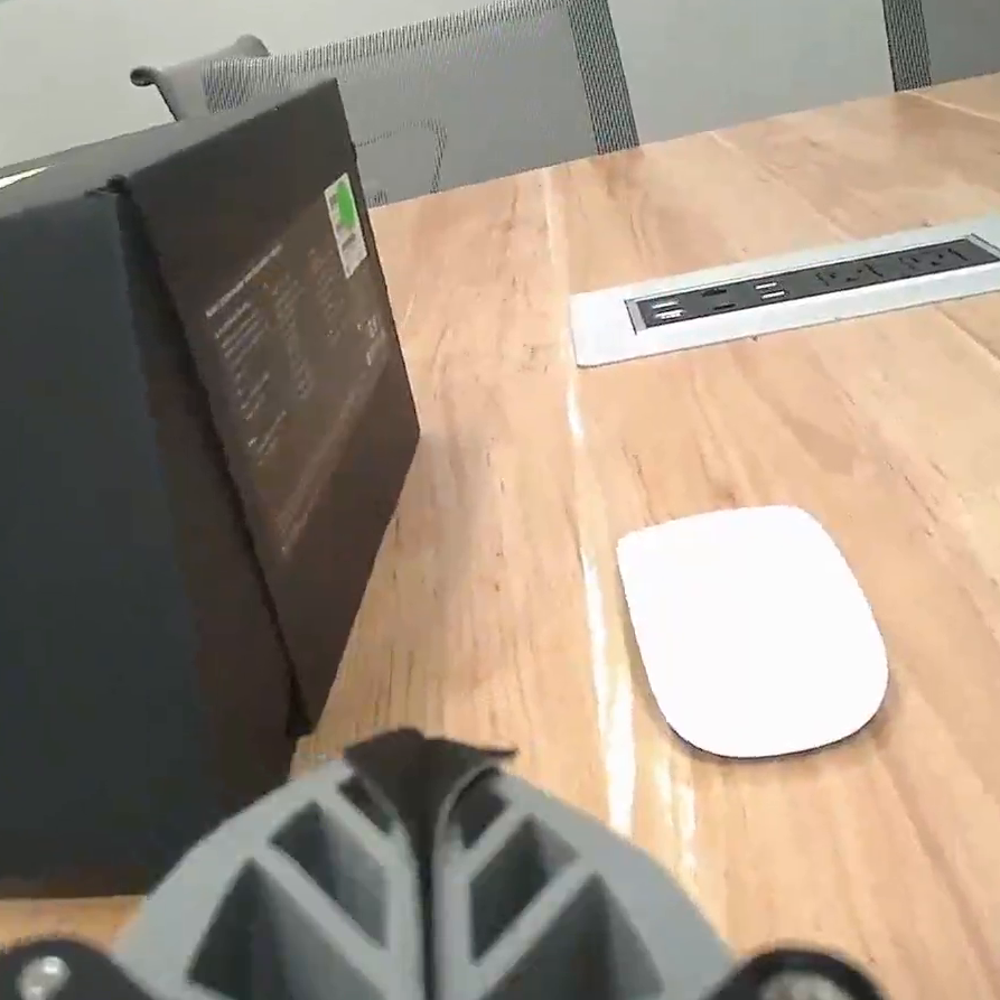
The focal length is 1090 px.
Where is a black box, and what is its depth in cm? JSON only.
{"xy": [100, 400], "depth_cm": 23.7}
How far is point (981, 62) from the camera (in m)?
1.061
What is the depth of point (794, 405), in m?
0.414
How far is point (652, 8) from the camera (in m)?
2.606
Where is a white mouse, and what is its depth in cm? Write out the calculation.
Pixel: (756, 632)
Endpoints: (642, 663), (866, 600)
Span in pixels = √((866 − 642)² + (663 − 600)²) = 233 px
True span ≈ 6.0 cm
Depth = focal length × true span ÷ span in pixels = 1090 × 6.0 ÷ 233 = 28.1 cm
